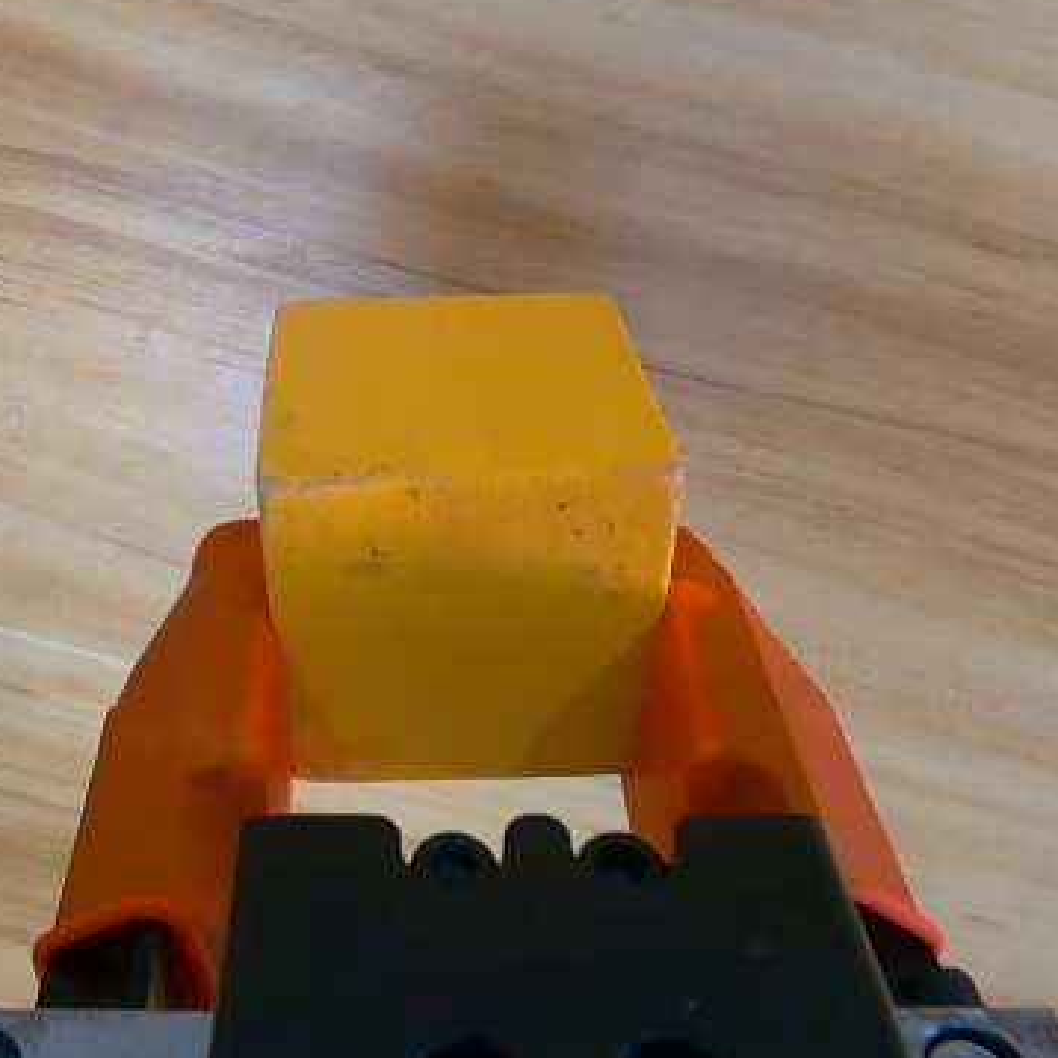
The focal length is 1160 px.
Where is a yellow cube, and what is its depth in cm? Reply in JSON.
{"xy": [468, 453], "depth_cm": 11.0}
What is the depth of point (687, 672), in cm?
11.0
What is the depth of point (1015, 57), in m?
0.204
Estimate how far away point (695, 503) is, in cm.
24.0
